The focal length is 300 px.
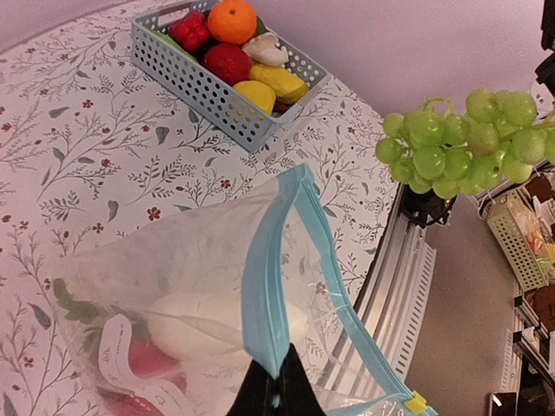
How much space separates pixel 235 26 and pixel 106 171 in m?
0.27

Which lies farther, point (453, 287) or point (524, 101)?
point (453, 287)

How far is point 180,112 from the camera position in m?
0.41

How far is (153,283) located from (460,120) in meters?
0.30

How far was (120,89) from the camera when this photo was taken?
0.39 m

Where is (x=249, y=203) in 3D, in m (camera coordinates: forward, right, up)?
(0.377, -0.033, 0.001)

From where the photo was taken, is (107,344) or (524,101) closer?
(524,101)

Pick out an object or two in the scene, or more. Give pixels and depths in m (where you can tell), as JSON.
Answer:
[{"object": "red fruit", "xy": [227, 63], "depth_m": 0.387}, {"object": "yellow lemon", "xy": [277, 82]}, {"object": "light blue zipper", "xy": [270, 287]}]

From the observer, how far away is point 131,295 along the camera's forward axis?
27.2 centimetres

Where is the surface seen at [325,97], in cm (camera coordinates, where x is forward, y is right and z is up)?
(59.2, 10.7, 22.6)

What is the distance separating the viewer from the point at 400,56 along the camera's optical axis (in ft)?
1.99

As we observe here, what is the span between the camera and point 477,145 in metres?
0.12

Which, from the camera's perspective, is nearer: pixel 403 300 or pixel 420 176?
pixel 420 176

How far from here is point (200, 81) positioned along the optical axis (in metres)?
0.37

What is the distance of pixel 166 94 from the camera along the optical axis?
416 mm

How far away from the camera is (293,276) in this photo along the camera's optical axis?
358 mm

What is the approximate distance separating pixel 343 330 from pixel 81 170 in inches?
15.26

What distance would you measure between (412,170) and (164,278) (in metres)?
0.26
